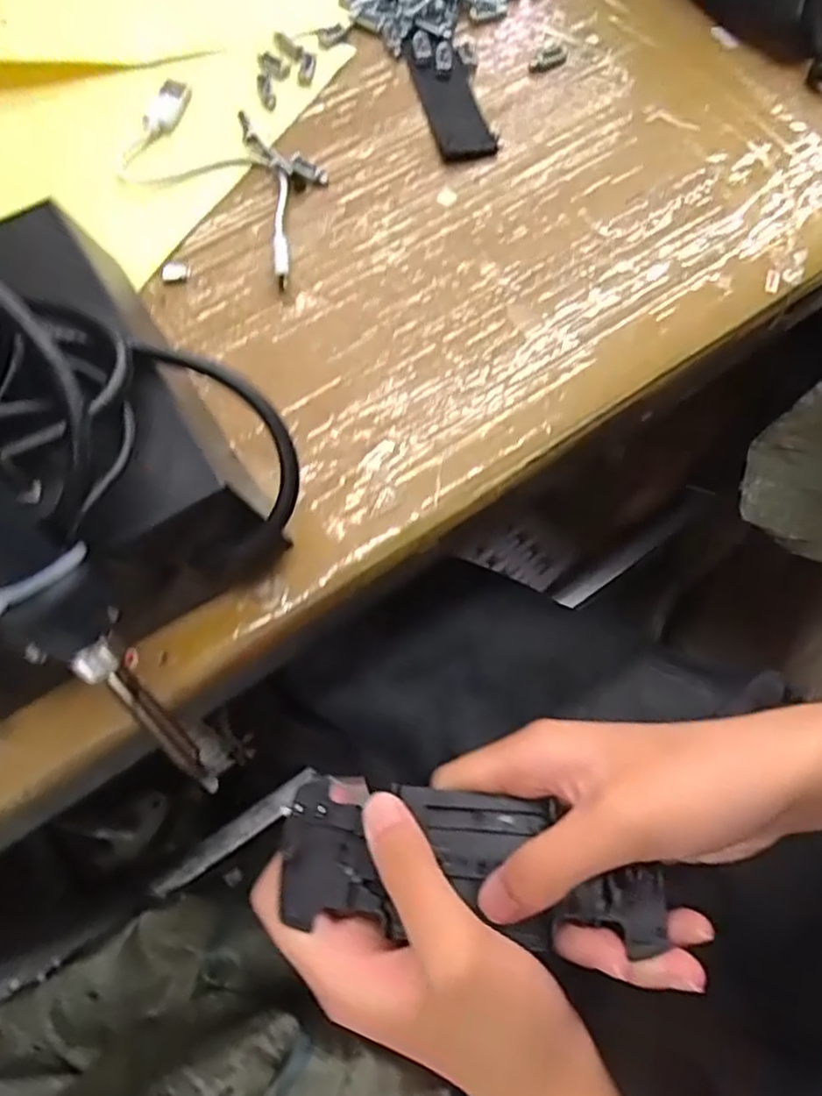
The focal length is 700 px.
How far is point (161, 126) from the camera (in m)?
0.291
